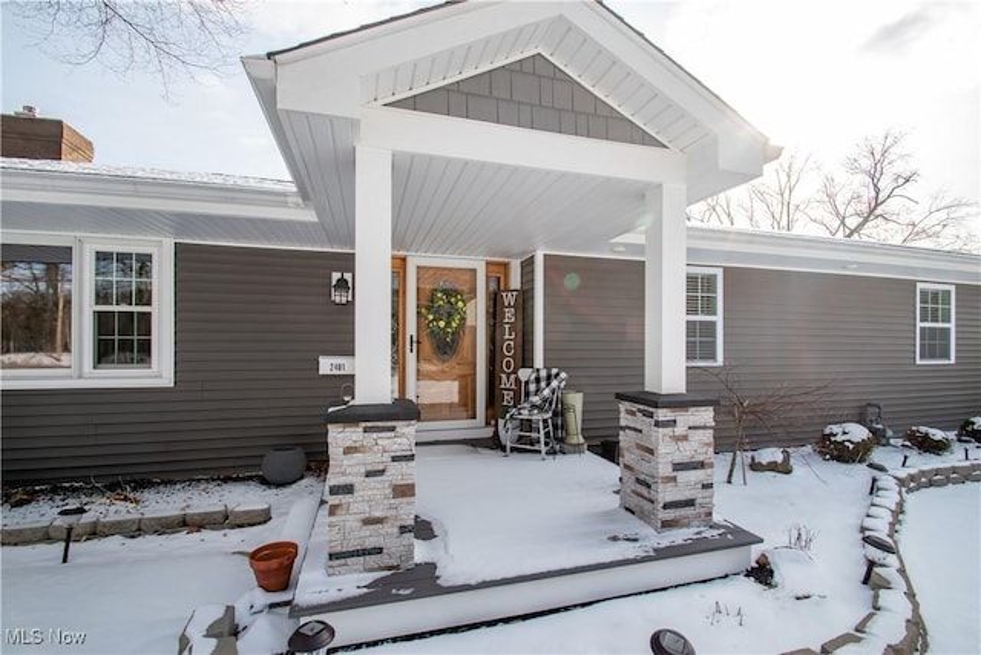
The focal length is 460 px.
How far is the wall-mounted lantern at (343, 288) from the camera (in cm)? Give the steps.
Endpoints: (341, 271), (341, 305)
True size: about 38.6 cm
Size in the image = 305 - 271 = 34 px
Depth = focal length * true size / size in the image = 460 * 38.6 / 34 = 522.2 cm
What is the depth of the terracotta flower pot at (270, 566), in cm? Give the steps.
Endpoints: (273, 542), (273, 592)
True size: about 28.6 cm
Size in the image = 592 - 542 = 50 px
Depth = focal length * true size / size in the image = 460 * 28.6 / 50 = 263.1 cm
